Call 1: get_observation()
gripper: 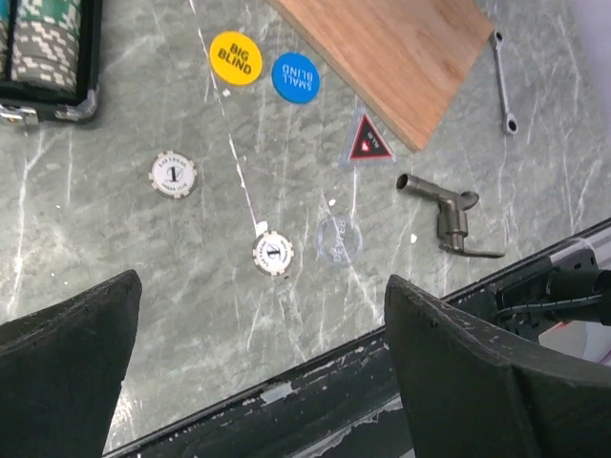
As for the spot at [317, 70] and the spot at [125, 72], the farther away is the spot at [317, 70].
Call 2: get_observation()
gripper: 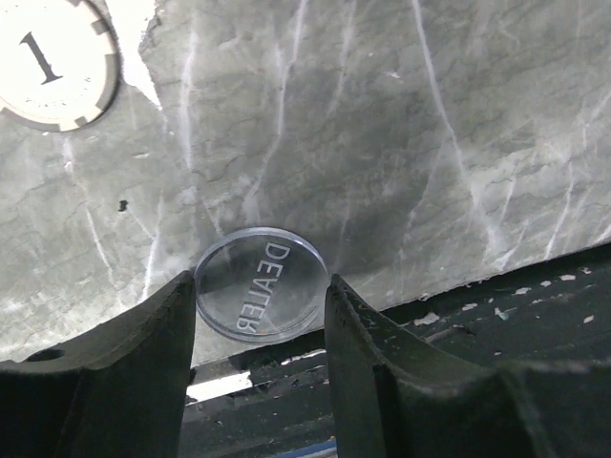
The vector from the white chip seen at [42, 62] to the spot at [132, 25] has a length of 27 mm.
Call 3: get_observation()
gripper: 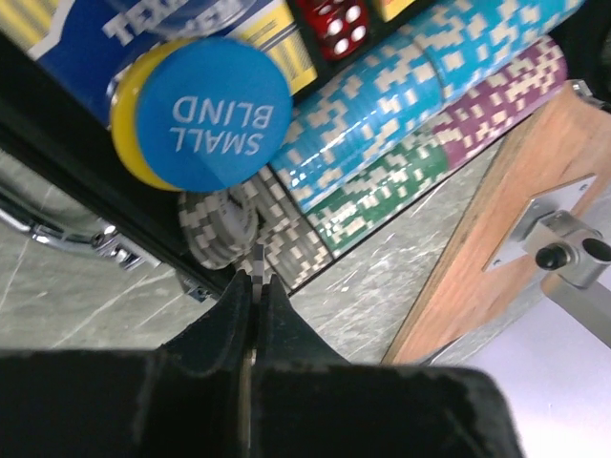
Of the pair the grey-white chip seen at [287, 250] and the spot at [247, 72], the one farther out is the grey-white chip seen at [287, 250].
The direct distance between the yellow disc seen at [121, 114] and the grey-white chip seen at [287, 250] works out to 93 mm.
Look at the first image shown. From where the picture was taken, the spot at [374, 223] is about 431 mm away.
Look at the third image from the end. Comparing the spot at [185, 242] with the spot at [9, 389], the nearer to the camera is the spot at [9, 389].
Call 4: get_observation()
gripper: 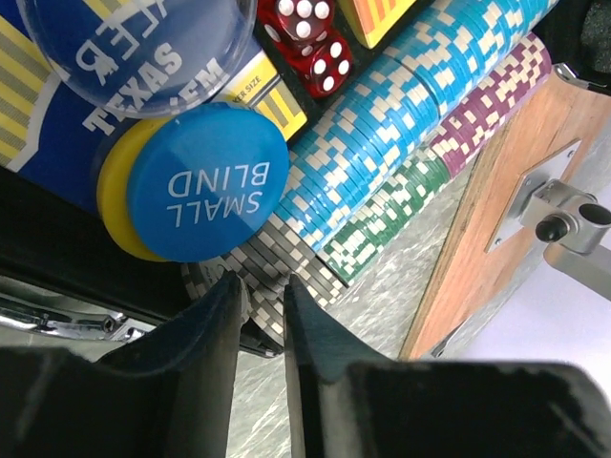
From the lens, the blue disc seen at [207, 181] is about 112 mm away.
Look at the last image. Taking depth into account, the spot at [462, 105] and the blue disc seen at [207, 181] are 123 mm apart.
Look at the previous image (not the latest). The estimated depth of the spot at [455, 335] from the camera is 565 mm.
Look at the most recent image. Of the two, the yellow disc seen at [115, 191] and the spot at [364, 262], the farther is the spot at [364, 262].
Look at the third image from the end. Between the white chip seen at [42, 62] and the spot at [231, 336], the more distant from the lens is the spot at [231, 336].
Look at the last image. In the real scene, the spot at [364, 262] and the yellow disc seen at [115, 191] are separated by 115 mm, point to point.
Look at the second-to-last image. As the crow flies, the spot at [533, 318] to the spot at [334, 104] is 828 mm.
